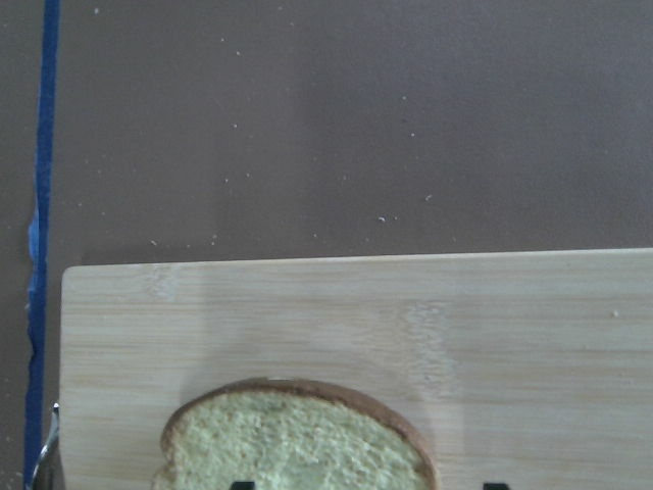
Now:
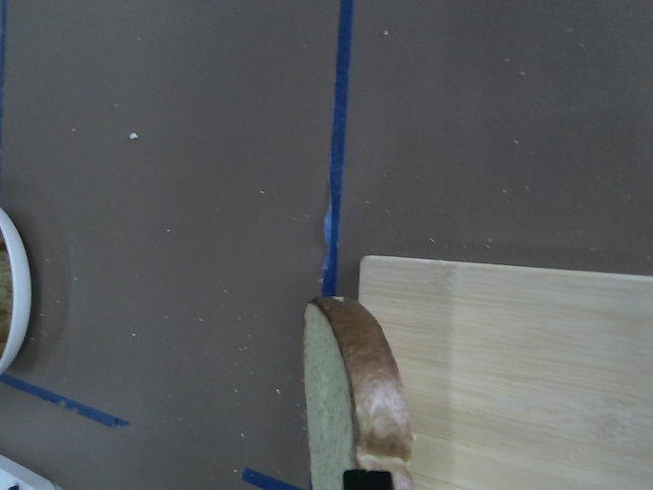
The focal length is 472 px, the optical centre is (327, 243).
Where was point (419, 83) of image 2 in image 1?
[133, 66]
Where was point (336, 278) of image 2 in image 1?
[45, 300]
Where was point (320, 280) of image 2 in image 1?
[27, 305]
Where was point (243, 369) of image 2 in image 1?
out of view
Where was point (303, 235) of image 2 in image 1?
[5, 251]
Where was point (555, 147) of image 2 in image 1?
[271, 130]
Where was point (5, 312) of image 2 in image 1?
out of view
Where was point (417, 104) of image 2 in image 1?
[132, 89]
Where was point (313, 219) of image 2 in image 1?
[17, 231]
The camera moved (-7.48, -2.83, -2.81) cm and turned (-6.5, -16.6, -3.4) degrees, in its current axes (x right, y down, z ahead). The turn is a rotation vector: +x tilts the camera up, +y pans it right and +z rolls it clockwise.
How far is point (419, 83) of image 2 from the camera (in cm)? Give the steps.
Match in image 1: (133, 66)
Lens distortion: small
Without the rotation = (133, 66) rotated by (6.5, 16.6, 3.4) degrees = (286, 10)
Parallax in x = 286 - 419 = -133 px
Pixels from centre = 286 - 327 = -41 px
Depth = (focal length * move right - pixels from centre * move ahead) / parallax = (472 * (-7.48) - (-41) * (-2.81)) / (-133) = (-3530.56 - 115.21) / (-133) = -3645.77 / (-133) = 27.4 cm
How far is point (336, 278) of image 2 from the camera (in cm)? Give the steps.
Match in image 1: (45, 300)
Lens distortion: small
Without the rotation = (45, 300) rotated by (6.5, 16.6, 3.4) degrees = (207, 231)
Parallax in x = 207 - 336 = -129 px
Pixels from centre = 207 - 327 = -120 px
Depth = (focal length * move right - pixels from centre * move ahead) / parallax = (472 * (-7.48) - (-120) * (-2.81)) / (-129) = (-3530.56 - 337.2) / (-129) = -3867.76 / (-129) = 30.0 cm
